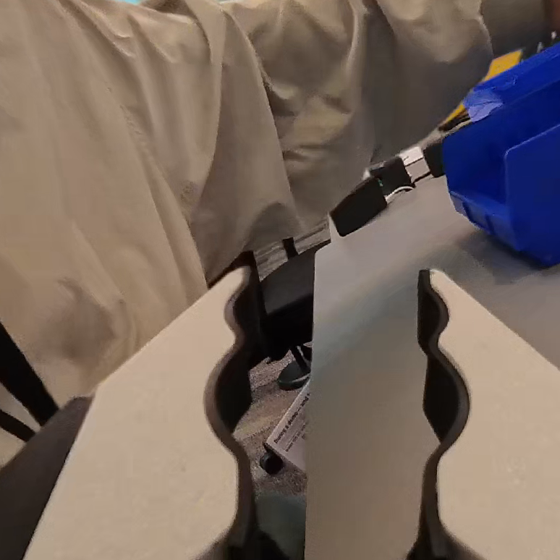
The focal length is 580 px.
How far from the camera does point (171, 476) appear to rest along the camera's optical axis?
0.079 m

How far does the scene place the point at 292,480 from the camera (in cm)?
153.4

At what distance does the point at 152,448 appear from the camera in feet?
0.275

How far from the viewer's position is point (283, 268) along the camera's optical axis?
1747mm

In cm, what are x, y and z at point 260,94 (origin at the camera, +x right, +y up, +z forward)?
(-1.2, 14.4, 48.7)

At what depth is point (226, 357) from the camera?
102mm

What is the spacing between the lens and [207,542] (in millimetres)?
69

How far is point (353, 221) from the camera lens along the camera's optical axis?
974mm

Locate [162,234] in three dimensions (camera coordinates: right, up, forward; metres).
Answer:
(-0.075, 0.027, 0.404)

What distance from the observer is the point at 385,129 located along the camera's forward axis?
516 millimetres

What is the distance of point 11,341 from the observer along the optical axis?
283 mm
